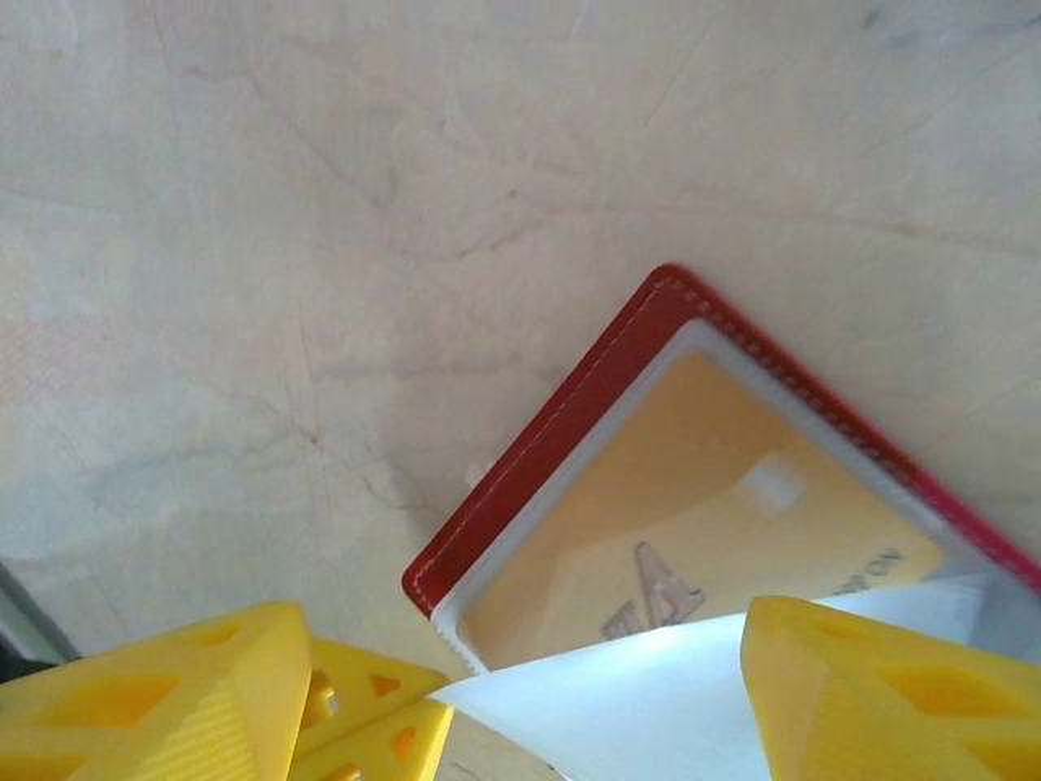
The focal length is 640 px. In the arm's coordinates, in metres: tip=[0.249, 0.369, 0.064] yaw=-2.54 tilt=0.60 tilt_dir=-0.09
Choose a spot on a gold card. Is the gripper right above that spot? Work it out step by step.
Gold card: pixel (709, 508)
Where the gripper would land: (631, 536)
Error right in the image ≈ 0.016 m
Error up in the image ≈ 0.008 m
Image right, in the arm's axes = (cos(yaw), sin(yaw)) = (cos(-2.54), sin(-2.54)) = (-0.824, -0.566)
Image up, in the arm's axes = (-sin(yaw), cos(yaw)) = (0.566, -0.824)
Move = error right × image right + error up × image up = 0.016 × (-0.824, -0.566) + 0.008 × (0.566, -0.824) = (-0.009, -0.016) m
Goal = tip + move = (0.249, 0.369) + (-0.009, -0.016) = (0.240, 0.353) m
Distance to move = √((-0.009)² + (-0.016)²) = 0.018 m
Lined up (within 0.02 m)? 0.018 < 0.02, so yes
